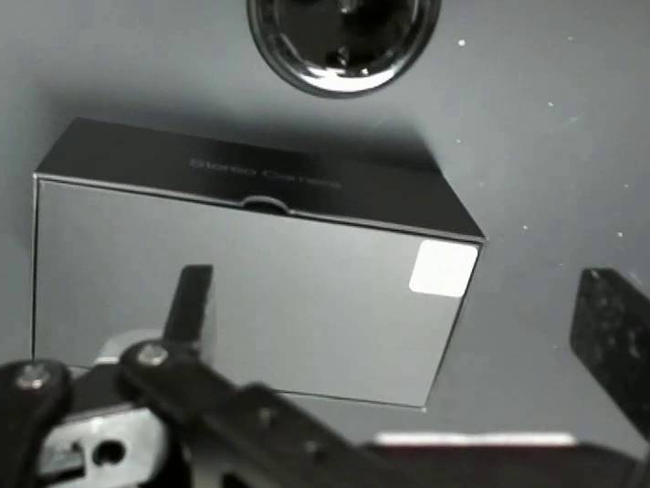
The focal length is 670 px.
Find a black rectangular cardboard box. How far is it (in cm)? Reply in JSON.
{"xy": [340, 240], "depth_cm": 29.5}
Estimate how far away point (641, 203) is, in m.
0.376
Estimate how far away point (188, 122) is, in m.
0.348
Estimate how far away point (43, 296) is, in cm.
30.2
